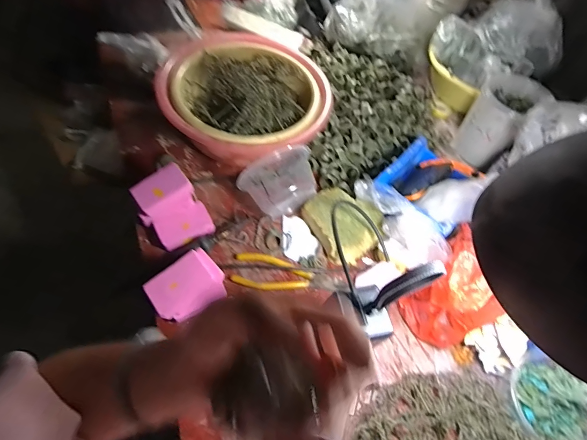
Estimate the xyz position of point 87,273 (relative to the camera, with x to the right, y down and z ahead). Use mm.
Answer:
(-869, 228, 1471)

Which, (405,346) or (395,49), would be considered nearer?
(405,346)

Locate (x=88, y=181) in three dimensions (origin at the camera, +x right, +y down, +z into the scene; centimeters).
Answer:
(-80.5, -15.1, 136.7)

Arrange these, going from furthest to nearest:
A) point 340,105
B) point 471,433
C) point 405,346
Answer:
point 340,105
point 405,346
point 471,433

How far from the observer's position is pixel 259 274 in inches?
18.89

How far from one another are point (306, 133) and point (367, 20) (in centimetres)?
33.5

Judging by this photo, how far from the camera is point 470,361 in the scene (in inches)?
18.25

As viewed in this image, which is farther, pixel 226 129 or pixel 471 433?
pixel 226 129

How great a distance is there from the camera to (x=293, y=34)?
2.677 feet

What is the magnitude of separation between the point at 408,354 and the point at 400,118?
0.414m

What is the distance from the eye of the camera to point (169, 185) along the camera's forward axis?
46.3cm

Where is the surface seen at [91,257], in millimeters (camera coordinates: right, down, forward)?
(-847, 156, 1461)

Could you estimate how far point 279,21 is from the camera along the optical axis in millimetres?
835

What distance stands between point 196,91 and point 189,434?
0.513 metres

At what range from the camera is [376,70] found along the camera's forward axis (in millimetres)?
696

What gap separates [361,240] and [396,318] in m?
0.118

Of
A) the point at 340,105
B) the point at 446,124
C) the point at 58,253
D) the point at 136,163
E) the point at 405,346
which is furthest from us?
the point at 58,253

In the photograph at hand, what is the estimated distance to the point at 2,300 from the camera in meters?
1.313

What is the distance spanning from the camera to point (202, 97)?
61.3 centimetres

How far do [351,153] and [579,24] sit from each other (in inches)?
46.43

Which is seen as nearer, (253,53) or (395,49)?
(253,53)

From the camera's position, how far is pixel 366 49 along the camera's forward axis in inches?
28.18

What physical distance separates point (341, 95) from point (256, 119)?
23.6 centimetres
